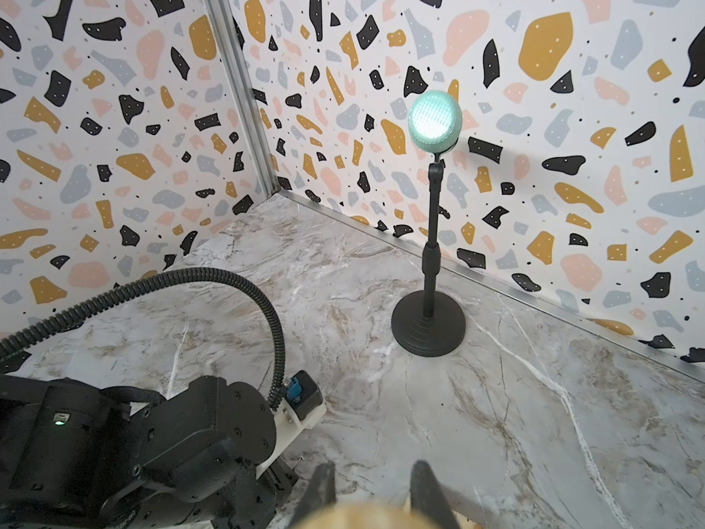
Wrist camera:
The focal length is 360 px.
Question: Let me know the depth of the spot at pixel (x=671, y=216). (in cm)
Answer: 40.9 cm

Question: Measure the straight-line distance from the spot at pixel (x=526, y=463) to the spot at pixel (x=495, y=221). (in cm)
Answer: 33.4 cm

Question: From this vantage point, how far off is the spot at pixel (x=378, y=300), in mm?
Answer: 603 mm

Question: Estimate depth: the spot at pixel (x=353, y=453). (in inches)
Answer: 17.0 in

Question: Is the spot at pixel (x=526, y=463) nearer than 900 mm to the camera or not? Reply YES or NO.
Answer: YES

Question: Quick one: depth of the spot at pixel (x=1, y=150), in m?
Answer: 0.555 m

